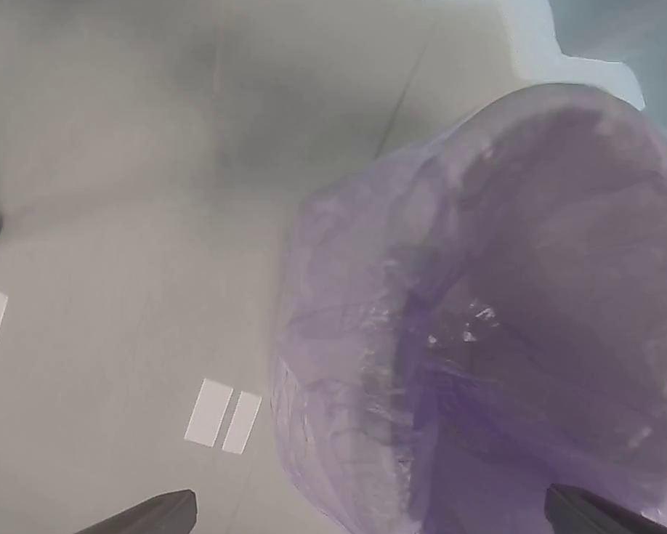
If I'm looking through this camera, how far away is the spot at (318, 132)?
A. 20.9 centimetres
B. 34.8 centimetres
B
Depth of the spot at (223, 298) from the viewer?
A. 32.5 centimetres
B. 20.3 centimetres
A
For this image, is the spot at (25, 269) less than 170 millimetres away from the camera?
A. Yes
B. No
B
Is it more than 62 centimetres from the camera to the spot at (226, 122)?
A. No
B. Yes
A
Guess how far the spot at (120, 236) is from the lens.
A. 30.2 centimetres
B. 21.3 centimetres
A
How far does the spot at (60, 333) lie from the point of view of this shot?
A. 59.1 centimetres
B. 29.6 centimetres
B
